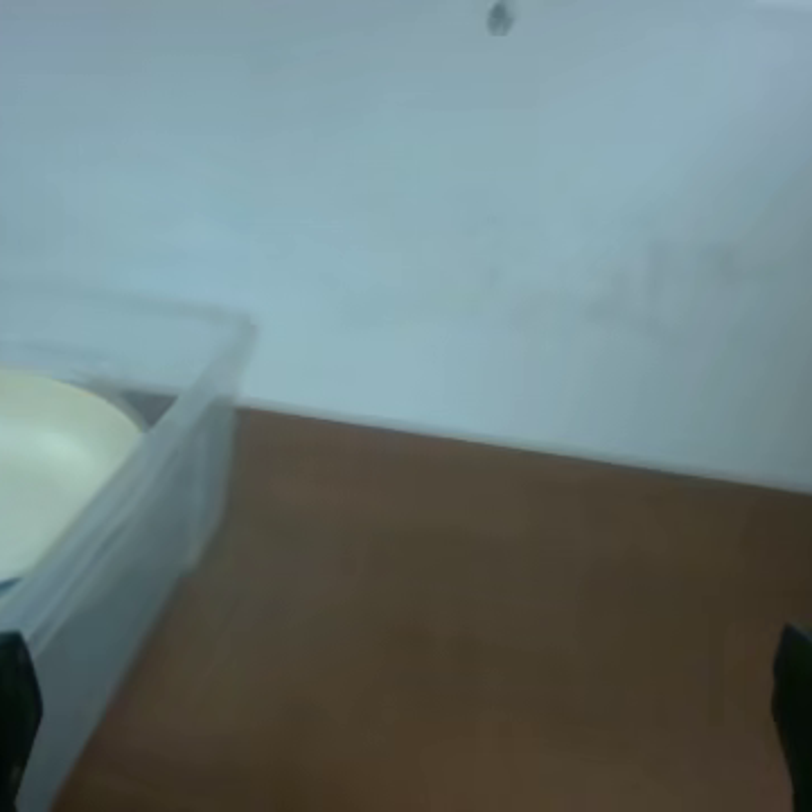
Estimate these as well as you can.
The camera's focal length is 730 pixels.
Do you need to move left to be aligned with the container near (147, 350)?
yes
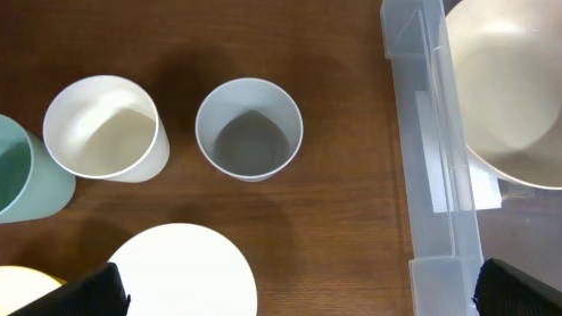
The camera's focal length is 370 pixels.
Do you need to move left to be aligned with the green cup near (6, 184)?
yes
